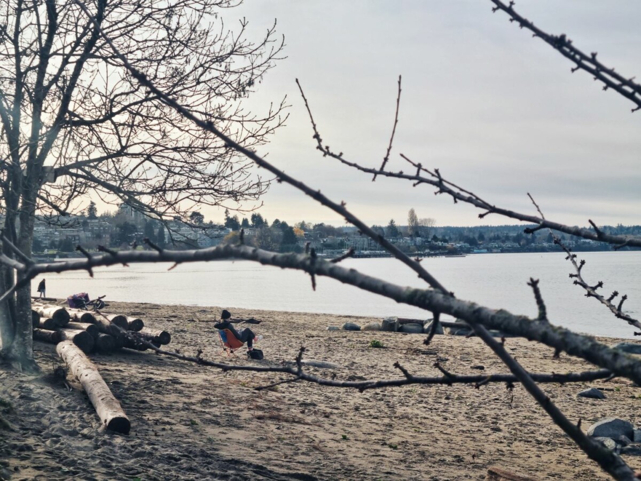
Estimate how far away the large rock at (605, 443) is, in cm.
908.6
